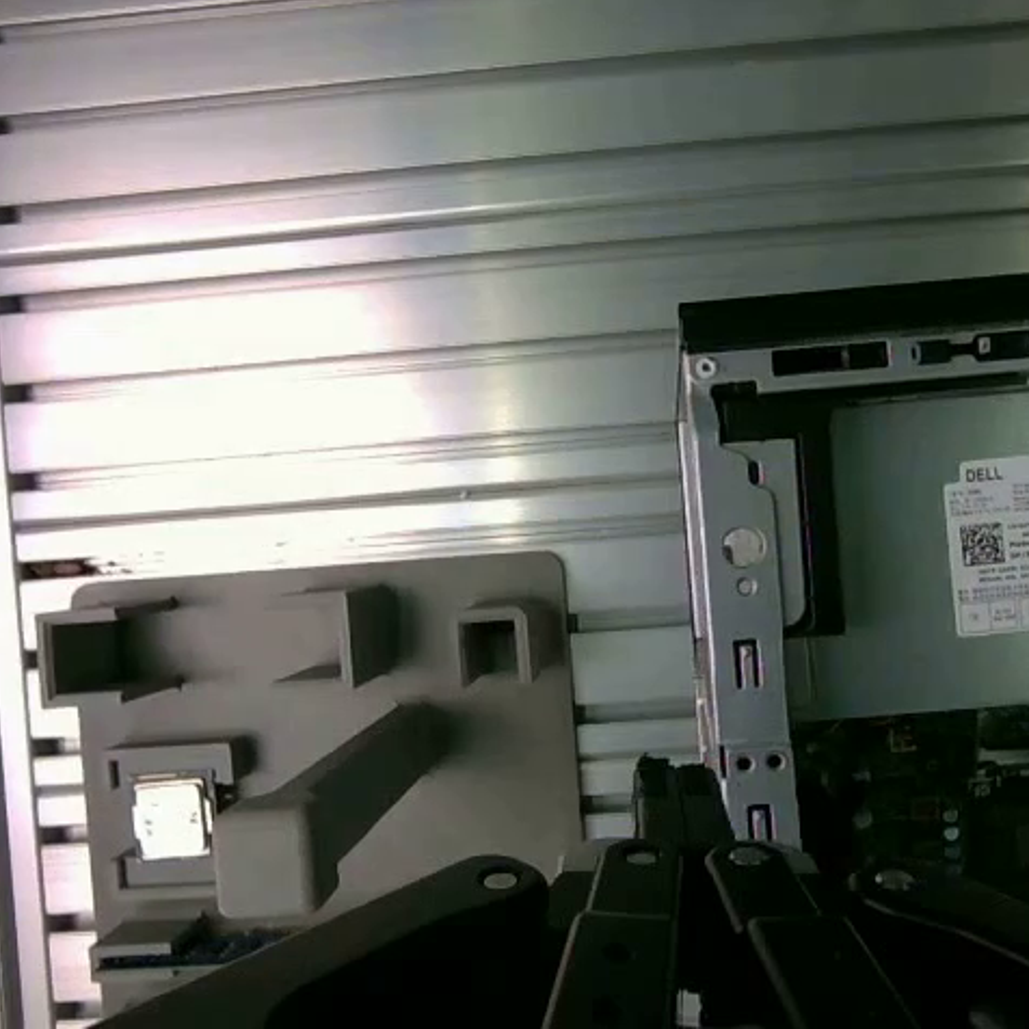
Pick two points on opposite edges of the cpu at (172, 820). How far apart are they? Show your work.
True size ≈ 3.5 cm
Endpoints: (172, 777), (172, 859)
Apparent size = 859 - 777 = 82 px
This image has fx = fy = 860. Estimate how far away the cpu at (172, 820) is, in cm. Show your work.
Distance = focal length * true size / apparent size = 860 * 3.5 / 82 = 36.7 cm
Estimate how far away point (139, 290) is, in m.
0.38
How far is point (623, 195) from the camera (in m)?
0.36
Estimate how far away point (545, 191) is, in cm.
36.6
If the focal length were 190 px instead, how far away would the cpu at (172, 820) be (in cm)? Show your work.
Distance = focal length * true size / apparent size = 190 * 3.5 / 82 = 8.1 cm
